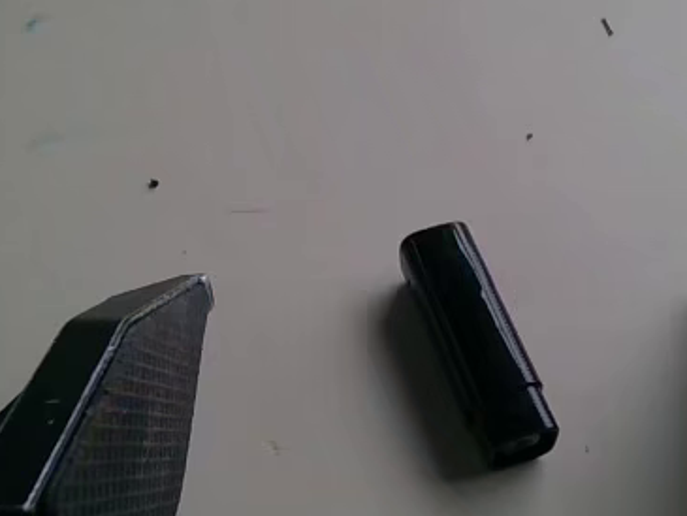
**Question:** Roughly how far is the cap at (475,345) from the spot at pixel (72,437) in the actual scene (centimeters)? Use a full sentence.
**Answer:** A string stretched from the cap at (475,345) to the spot at pixel (72,437) would measure 5.3 centimeters.

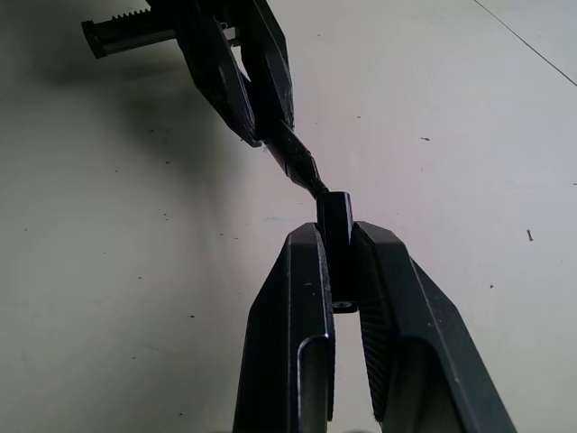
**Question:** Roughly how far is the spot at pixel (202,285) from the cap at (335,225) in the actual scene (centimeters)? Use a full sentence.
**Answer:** A string stretched from the spot at pixel (202,285) to the cap at (335,225) would measure 5.9 centimeters.

